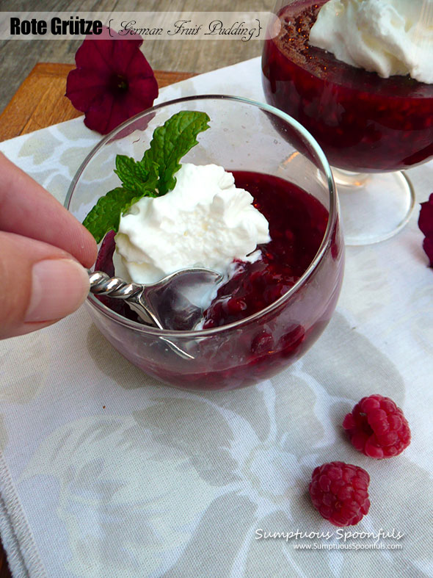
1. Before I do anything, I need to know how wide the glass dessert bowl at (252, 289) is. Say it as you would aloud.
three inches
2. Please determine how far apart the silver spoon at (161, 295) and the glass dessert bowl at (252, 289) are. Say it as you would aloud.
one inch
